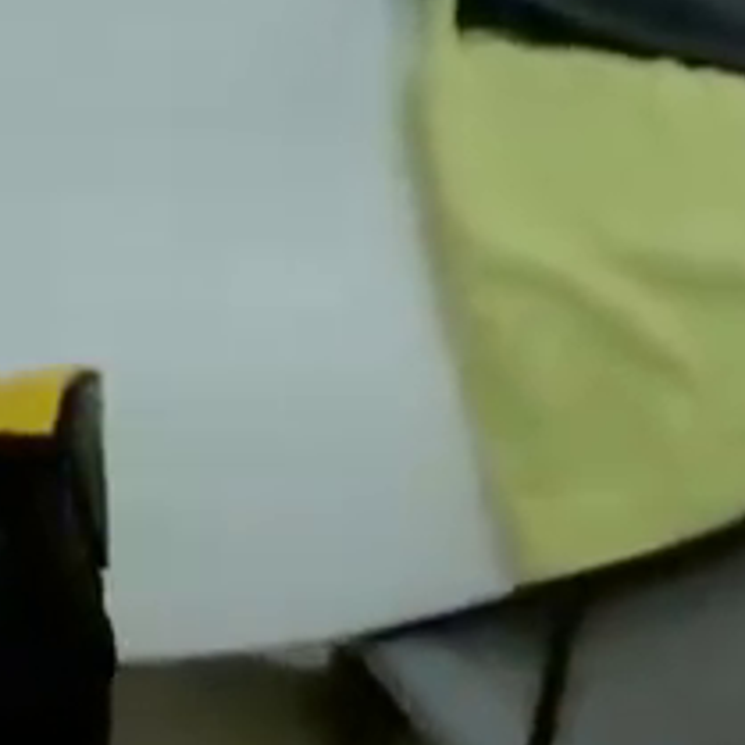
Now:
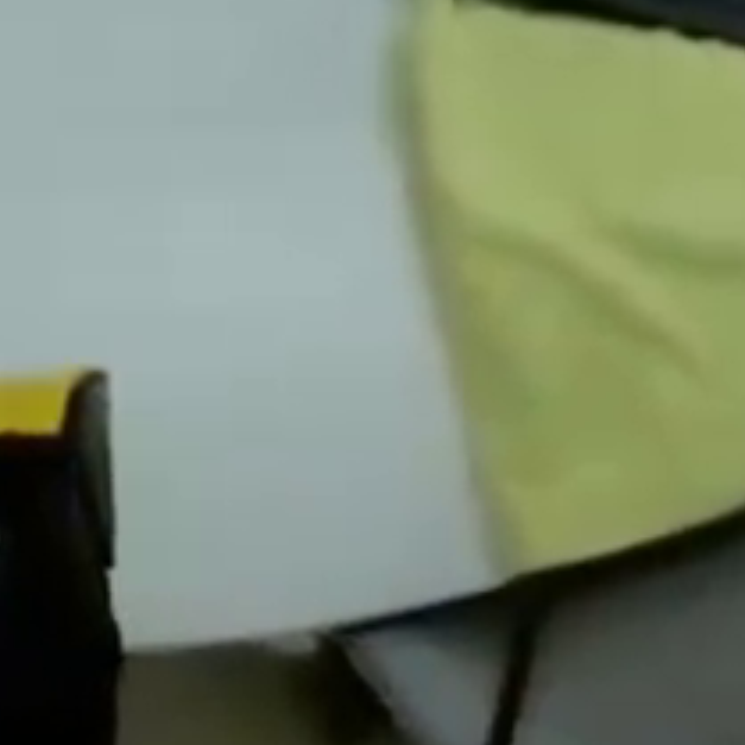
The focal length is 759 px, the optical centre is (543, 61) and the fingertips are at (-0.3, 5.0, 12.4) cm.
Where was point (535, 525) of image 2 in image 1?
[542, 538]
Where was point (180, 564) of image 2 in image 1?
[179, 575]
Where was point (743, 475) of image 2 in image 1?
[740, 489]
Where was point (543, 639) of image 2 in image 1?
[577, 644]
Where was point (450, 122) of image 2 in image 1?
[459, 156]
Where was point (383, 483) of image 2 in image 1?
[396, 499]
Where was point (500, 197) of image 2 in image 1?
[508, 227]
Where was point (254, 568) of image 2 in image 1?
[257, 582]
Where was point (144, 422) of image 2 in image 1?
[137, 432]
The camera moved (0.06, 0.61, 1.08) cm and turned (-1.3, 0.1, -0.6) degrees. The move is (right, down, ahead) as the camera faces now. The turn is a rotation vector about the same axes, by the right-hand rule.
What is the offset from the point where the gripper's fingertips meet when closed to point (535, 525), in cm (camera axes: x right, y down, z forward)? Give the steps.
Match in image 1: (542, 538)
Lens distortion: too large to triangulate
Depth ≈ 19.0 cm
Right of the camera ≈ -0.2 cm
Down from the camera ≈ 13.5 cm
Offset = (right, down, depth) − fingertips = (-0.2, 13.5, 19.0) − (-0.3, 5.0, 12.4) = (0.1, 8.5, 6.6) cm
Would the fingertips close on that exact spot? no
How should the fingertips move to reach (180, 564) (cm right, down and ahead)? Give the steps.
Match in image 1: (179, 575)
Lens distortion: too large to triangulate
Depth ≈ 14.5 cm
Right of the camera ≈ -9.3 cm
Down from the camera ≈ 12.9 cm
Offset = (right, down, depth) − fingertips = (-9.3, 12.9, 14.5) − (-0.3, 5.0, 12.4) = (-9.0, 7.9, 2.1) cm
Would the fingertips close on that exact spot? no
